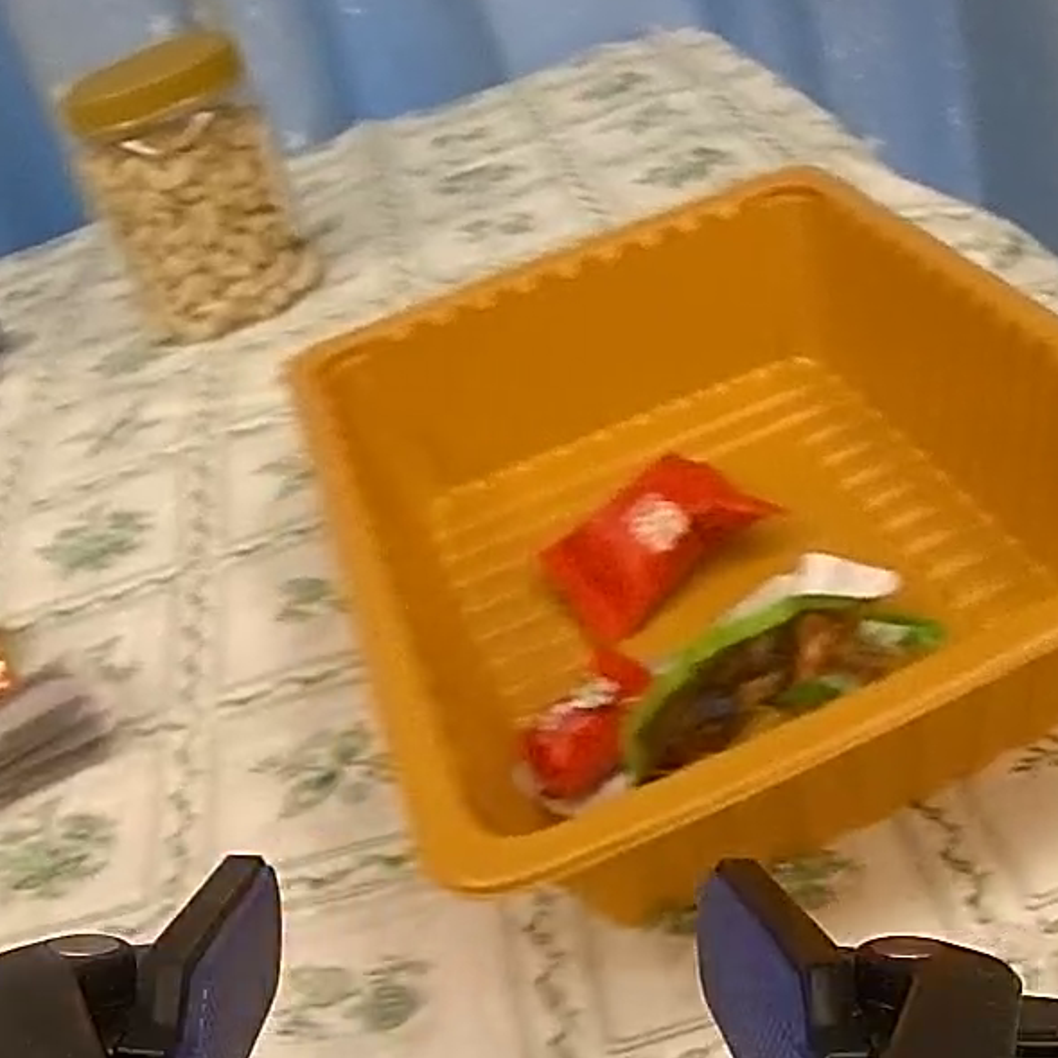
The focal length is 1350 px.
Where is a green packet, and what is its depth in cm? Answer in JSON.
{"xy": [776, 656], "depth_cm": 34.1}
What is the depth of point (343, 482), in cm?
39.7
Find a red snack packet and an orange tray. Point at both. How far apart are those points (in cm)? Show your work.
Red snack packet: at (676, 511), depth ~ 40.1 cm
Orange tray: at (936, 430), depth ~ 41.9 cm
Gap in the image plane ~ 9.3 cm
Depth gap = 41.9 - 40.1 = 1.8 cm
Distance = sqrt(gap in the image plane**2 + depth gap**2) = sqrt(9.3**2 + 1.8**2) = 9.5 cm
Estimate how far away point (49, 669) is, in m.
0.447
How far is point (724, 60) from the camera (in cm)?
79.7
